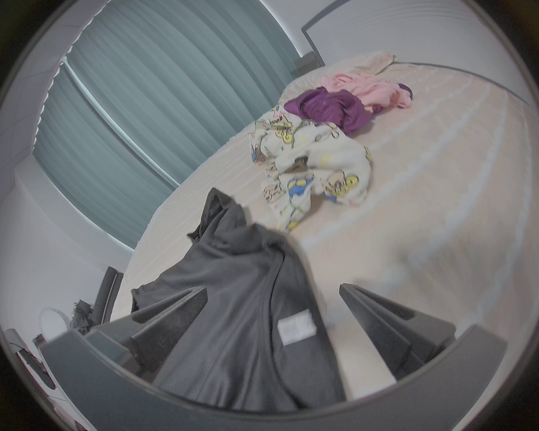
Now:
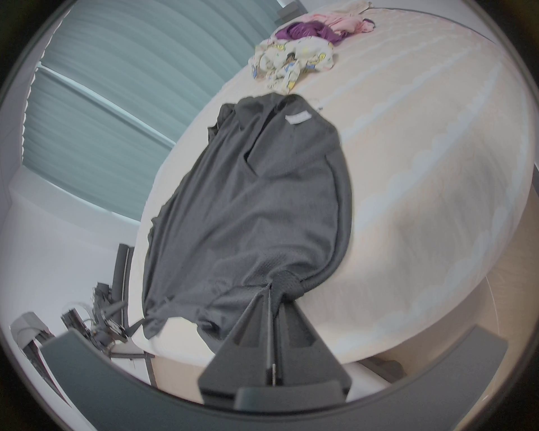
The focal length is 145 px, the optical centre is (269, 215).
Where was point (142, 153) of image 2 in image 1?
[144, 186]
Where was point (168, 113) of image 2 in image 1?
[174, 152]
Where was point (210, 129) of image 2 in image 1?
[189, 236]
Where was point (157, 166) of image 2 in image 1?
[157, 202]
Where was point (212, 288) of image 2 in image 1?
out of view
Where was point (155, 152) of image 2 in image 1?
[156, 188]
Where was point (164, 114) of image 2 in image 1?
[170, 152]
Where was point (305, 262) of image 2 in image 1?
out of view
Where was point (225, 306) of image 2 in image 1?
out of view
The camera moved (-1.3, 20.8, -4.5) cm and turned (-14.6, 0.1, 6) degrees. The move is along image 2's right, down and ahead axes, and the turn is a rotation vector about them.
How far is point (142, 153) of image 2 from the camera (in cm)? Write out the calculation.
In image 1: (144, 186)
Lens distortion: too large to triangulate
Estimated depth ≈ 126.5 cm
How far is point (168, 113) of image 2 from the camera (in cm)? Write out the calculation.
In image 1: (174, 152)
Lens distortion: too large to triangulate
Estimated depth ≈ 108.3 cm
